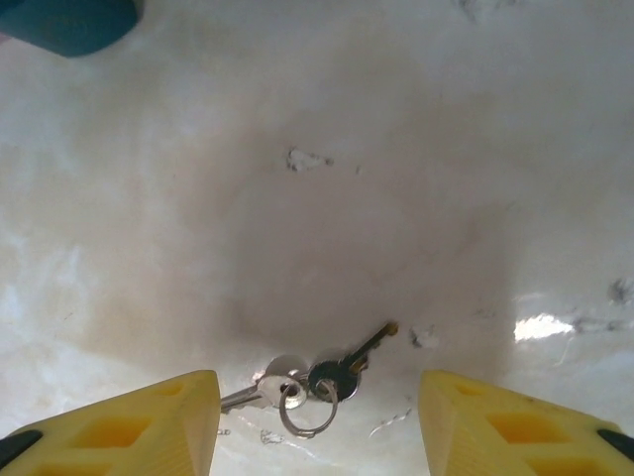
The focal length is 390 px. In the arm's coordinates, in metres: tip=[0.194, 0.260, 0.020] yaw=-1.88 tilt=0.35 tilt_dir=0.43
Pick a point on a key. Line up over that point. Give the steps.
Key: at (335, 373)
Spot straight below the gripper: (330, 363)
Gap right in the picture: about 0.001 m
Gap up in the picture: about -0.003 m
Picture right, in the arm's axes = (cos(yaw), sin(yaw)) = (cos(-1.88), sin(-1.88)) = (-0.304, -0.953)
Picture up, in the arm's axes = (-sin(yaw), cos(yaw)) = (0.953, -0.304)
Move = gap right * picture right + gap up * picture up = 0.001 * (-0.304, -0.953) + (-0.003) * (0.953, -0.304) = (-0.003, 0.000) m
Goal = tip + move = (0.194, 0.260) + (-0.003, 0.000) = (0.191, 0.260) m
Distance to move = sqrt((-0.003)^2 + 0.000^2) = 0.003 m
Lined up before moving (within 0.02 m)? 0.003 < 0.02, so yes
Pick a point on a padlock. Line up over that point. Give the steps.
Padlock: at (64, 22)
Spot straight below the gripper: (330, 363)
Gap right in the picture: about -0.060 m
Gap up in the picture: about 0.085 m
Picture right, in the arm's axes = (cos(yaw), sin(yaw)) = (cos(-1.88), sin(-1.88)) = (-0.304, -0.953)
Picture up, in the arm's axes = (-sin(yaw), cos(yaw)) = (0.953, -0.304)
Move = gap right * picture right + gap up * picture up = -0.060 * (-0.304, -0.953) + 0.085 * (0.953, -0.304) = (0.099, 0.031) m
Goal = tip + move = (0.194, 0.260) + (0.099, 0.031) = (0.293, 0.291) m
Distance to move = sqrt(0.099^2 + 0.031^2) = 0.104 m
Lined up before moving (within 0.02 m)? 0.104 >= 0.02, so no
